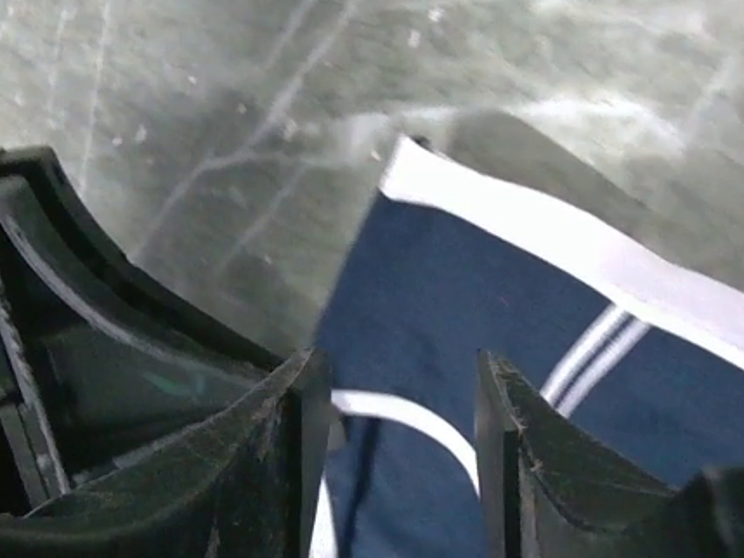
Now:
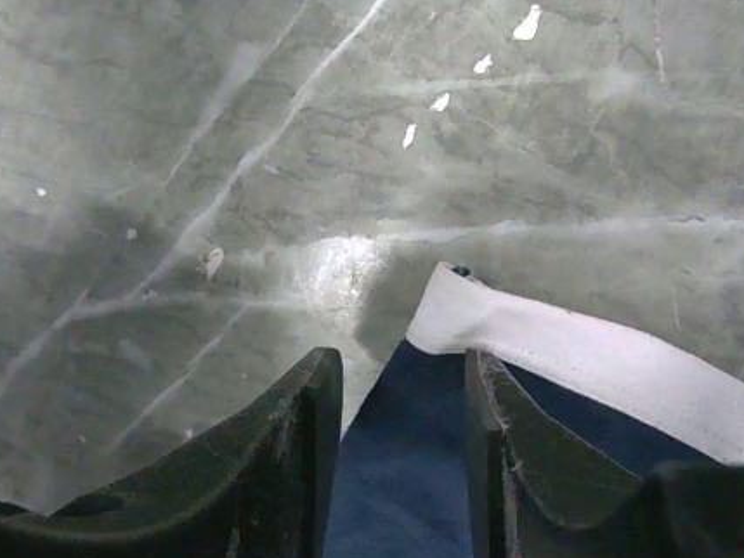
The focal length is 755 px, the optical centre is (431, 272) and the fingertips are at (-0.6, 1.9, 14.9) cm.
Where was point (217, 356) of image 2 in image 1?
[288, 200]
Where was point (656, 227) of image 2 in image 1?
[578, 110]
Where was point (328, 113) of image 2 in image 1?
[364, 23]
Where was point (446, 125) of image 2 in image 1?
[437, 31]
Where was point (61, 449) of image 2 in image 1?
[191, 267]
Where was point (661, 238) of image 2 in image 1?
[582, 118]
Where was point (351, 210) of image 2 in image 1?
[375, 94]
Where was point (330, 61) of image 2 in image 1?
out of view
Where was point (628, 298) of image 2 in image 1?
[559, 166]
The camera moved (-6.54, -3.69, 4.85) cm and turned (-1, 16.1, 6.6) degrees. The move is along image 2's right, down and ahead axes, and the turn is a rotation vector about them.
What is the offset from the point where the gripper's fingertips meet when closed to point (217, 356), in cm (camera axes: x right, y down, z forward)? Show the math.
In image 1: (288, 200)
Lens distortion: small
Without the rotation = (288, 200) rotated by (1, -16.1, -6.6) degrees = (40, 210)
Disparity in x = 40 - 217 = -177 px
Pixels from centre = 40 - 431 = -391 px
Depth = (focal length * move right - pixels from centre * move ahead) / disparity = (755 * (-6.54) - (-391) * 4.85) / (-177) = (-4937.7 - (-1896.35)) / (-177) = -3041.35 / (-177) = 17.2 cm
Right of the camera = (x - centre x) * depth / focal length = (217 - 431) * 17.2 / 755 = -4.9 cm
Down from the camera = (y - centre y) * depth / focal length = (356 - 272) * 17.2 / 755 = 1.9 cm
From the fingertips = (right, down, depth) - fingertips = (-4.9, 1.9, 17.2) - (-0.6, 1.9, 14.9) = (-4.3, 0.0, 2.3) cm
Between the fingers? maybe
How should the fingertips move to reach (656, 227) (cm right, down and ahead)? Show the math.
In image 1: (578, 110)
Lens distortion: small
Without the rotation = (578, 110) rotated by (1, -16.1, -6.6) degrees = (344, 94)
Disparity in x = 344 - 656 = -312 px
Pixels from centre = 344 - 431 = -87 px
Depth = (focal length * move right - pixels from centre * move ahead) / disparity = (755 * (-6.54) - (-87) * 4.85) / (-312) = (-4937.7 - (-421.95)) / (-312) = -4515.75 / (-312) = 14.5 cm
Right of the camera = (x - centre x) * depth / focal length = (656 - 431) * 14.5 / 755 = 4.3 cm
Down from the camera = (y - centre y) * depth / focal length = (227 - 272) * 14.5 / 755 = -0.9 cm
From the fingertips = (right, down, depth) - fingertips = (4.3, -0.9, 14.5) - (-0.6, 1.9, 14.9) = (4.9, -2.8, -0.4) cm
Between the fingers? no
